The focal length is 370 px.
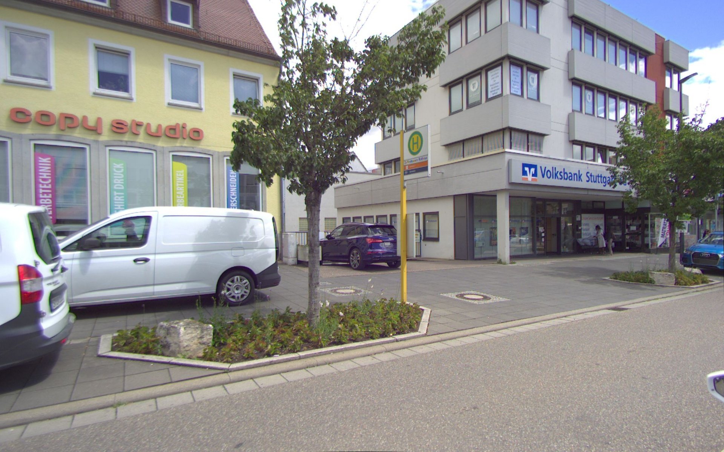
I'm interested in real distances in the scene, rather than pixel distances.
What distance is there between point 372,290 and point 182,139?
29.2ft

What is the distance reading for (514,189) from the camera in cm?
1673

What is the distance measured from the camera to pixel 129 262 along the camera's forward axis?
19.9ft

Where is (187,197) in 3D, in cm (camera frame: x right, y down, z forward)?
(-625, -106, 1305)

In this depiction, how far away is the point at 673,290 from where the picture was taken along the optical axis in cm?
1003

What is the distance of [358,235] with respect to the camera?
12.5 meters

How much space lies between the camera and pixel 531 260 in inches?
600

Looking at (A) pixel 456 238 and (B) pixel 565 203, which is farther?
(B) pixel 565 203

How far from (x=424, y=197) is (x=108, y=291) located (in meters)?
15.4

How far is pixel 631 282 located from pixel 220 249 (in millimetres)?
11316

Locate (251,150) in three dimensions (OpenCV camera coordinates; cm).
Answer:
(-156, -104, 511)

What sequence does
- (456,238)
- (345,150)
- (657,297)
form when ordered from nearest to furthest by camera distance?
(345,150), (657,297), (456,238)

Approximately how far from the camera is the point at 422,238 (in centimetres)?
1943

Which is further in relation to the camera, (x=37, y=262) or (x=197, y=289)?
(x=197, y=289)

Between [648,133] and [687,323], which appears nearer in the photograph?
[687,323]

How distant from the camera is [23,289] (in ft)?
11.3

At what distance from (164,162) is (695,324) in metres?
14.3

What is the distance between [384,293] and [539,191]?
42.7ft

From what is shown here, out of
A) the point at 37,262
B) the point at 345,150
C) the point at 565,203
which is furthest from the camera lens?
the point at 565,203

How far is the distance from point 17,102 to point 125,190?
343 cm

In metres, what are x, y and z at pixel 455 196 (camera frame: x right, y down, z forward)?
(4.23, -1.45, 17.34)

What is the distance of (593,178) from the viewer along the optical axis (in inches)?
710

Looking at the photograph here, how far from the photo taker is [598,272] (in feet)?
41.4
